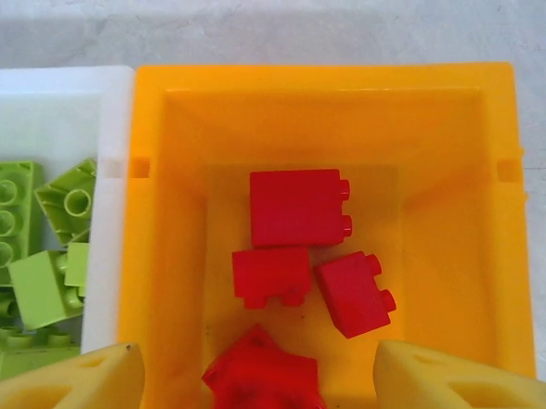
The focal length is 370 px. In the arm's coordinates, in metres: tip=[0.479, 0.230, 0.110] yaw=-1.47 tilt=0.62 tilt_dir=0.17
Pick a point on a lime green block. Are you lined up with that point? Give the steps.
Lime green block: pixel (46, 301)
Spot straight below the gripper: (265, 323)
Error right in the image: about -0.093 m
Error up in the image: about 0.011 m
Image right, in the arm's axes = (cos(yaw), sin(yaw)) = (cos(-1.47), sin(-1.47)) = (0.101, -0.995)
Image up, in the arm's axes = (-sin(yaw), cos(yaw)) = (0.995, 0.101)
Move = error right * image right + error up * image up = -0.093 * (0.101, -0.995) + 0.011 * (0.995, 0.101) = (0.002, 0.094) m
Goal = tip + move = (0.479, 0.230) + (0.002, 0.094) = (0.481, 0.324) m
Length of the move = sqrt(0.002^2 + 0.094^2) = 0.094 m
Lined up (within 0.02 m)? 0.094 >= 0.02, so no
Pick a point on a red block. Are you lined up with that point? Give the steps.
Red block: pixel (296, 204)
Spot straight below the gripper: (265, 323)
Error right in the image: about 0.014 m
Error up in the image: about 0.052 m
Image right, in the arm's axes = (cos(yaw), sin(yaw)) = (cos(-1.47), sin(-1.47)) = (0.101, -0.995)
Image up, in the arm's axes = (-sin(yaw), cos(yaw)) = (0.995, 0.101)
Move = error right * image right + error up * image up = 0.014 * (0.101, -0.995) + 0.052 * (0.995, 0.101) = (0.053, -0.009) m
Goal = tip + move = (0.479, 0.230) + (0.053, -0.009) = (0.532, 0.221) m
Length of the move = sqrt(0.053^2 + (-0.009)^2) = 0.054 m
Lined up (within 0.02 m)? 0.054 >= 0.02, so no
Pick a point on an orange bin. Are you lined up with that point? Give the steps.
Orange bin: pixel (422, 138)
Spot straight below the gripper: (265, 323)
Error right in the image: about 0.064 m
Error up in the image: about 0.075 m
Image right, in the arm's axes = (cos(yaw), sin(yaw)) = (cos(-1.47), sin(-1.47)) = (0.101, -0.995)
Image up, in the arm's axes = (-sin(yaw), cos(yaw)) = (0.995, 0.101)
Move = error right * image right + error up * image up = 0.064 * (0.101, -0.995) + 0.075 * (0.995, 0.101) = (0.081, -0.056) m
Goal = tip + move = (0.479, 0.230) + (0.081, -0.056) = (0.560, 0.174) m
Length of the move = sqrt(0.081^2 + (-0.056)^2) = 0.098 m
Lined up (within 0.02 m)? 0.098 >= 0.02, so no
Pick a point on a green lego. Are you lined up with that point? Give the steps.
Green lego: pixel (6, 218)
Spot straight below the gripper: (265, 323)
Error right in the image: about -0.131 m
Error up in the image: about 0.052 m
Image right, in the arm's axes = (cos(yaw), sin(yaw)) = (cos(-1.47), sin(-1.47)) = (0.101, -0.995)
Image up, in the arm's axes = (-sin(yaw), cos(yaw)) = (0.995, 0.101)
Move = error right * image right + error up * image up = -0.131 * (0.101, -0.995) + 0.052 * (0.995, 0.101) = (0.039, 0.136) m
Goal = tip + move = (0.479, 0.230) + (0.039, 0.136) = (0.518, 0.366) m
Length of the move = sqrt(0.039^2 + 0.136^2) = 0.141 m
Lined up (within 0.02 m)? 0.141 >= 0.02, so no
